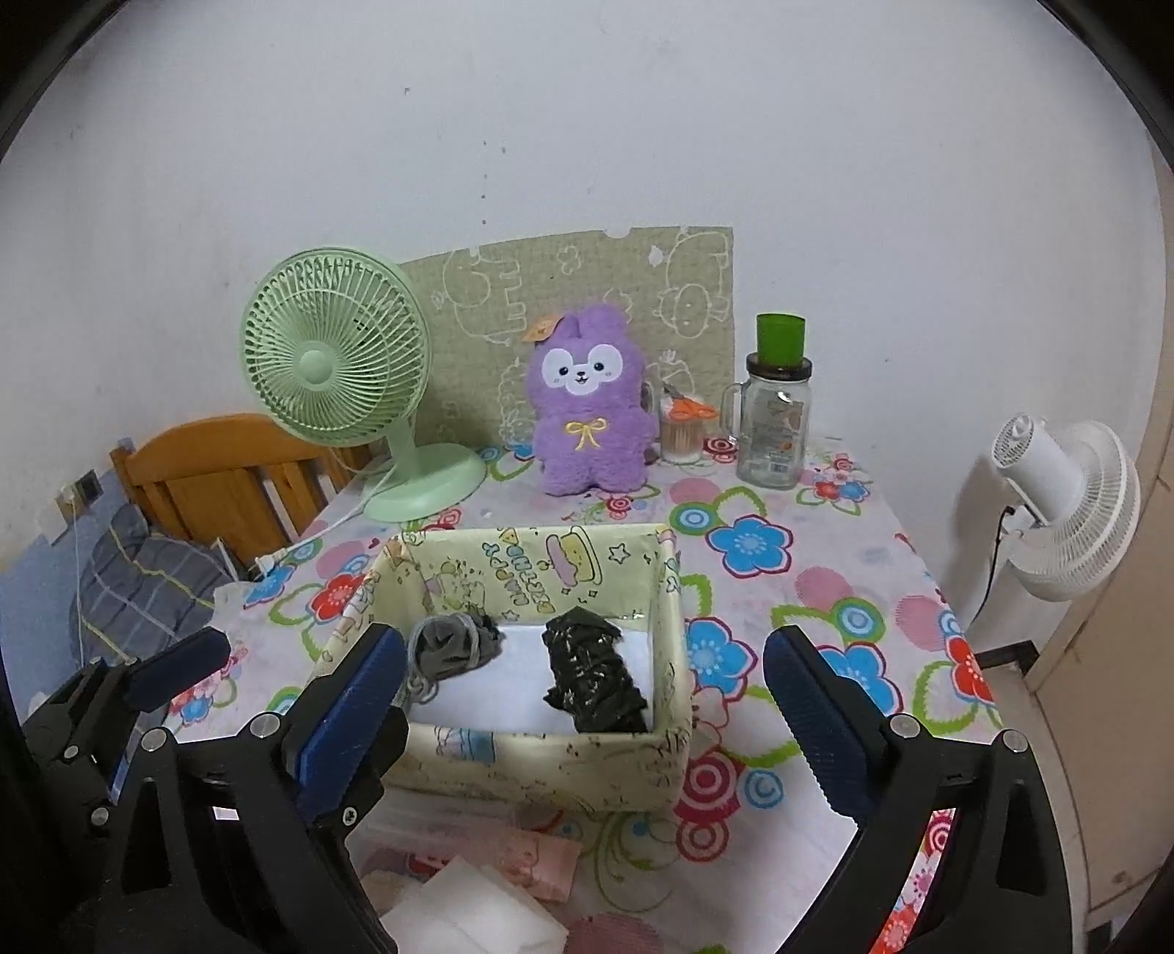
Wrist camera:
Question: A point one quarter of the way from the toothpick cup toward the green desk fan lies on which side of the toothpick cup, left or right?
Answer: left

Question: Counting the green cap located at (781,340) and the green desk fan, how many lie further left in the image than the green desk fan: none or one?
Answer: none

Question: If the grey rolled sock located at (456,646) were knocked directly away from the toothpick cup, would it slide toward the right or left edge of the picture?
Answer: left

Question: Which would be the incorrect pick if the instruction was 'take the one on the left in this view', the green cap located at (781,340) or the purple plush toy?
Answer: the green cap

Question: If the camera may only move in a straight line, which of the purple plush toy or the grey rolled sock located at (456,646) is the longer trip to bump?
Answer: the purple plush toy

